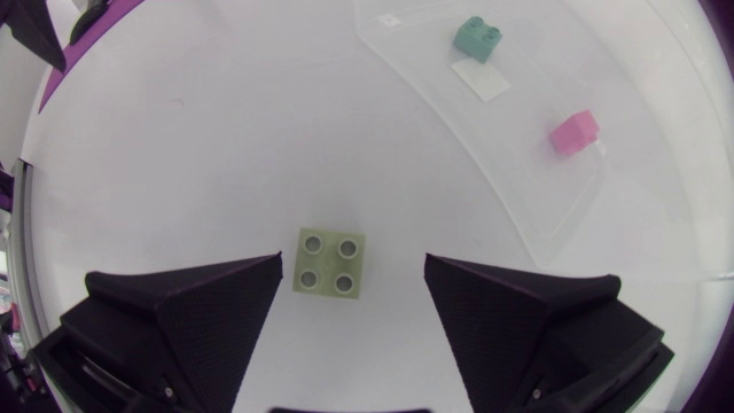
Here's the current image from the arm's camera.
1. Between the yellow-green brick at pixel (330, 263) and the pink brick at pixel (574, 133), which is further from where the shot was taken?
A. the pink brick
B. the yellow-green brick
A.
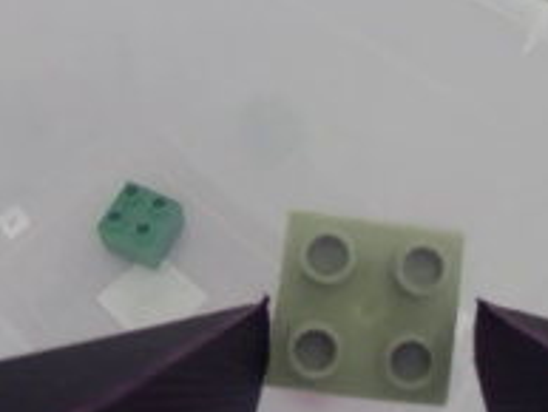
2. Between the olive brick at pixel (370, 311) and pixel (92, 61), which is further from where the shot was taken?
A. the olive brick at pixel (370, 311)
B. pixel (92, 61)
B.
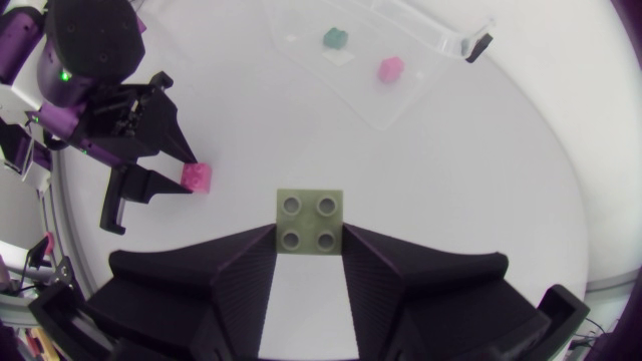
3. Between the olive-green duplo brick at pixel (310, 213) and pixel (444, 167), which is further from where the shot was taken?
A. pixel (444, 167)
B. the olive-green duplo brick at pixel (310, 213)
A.
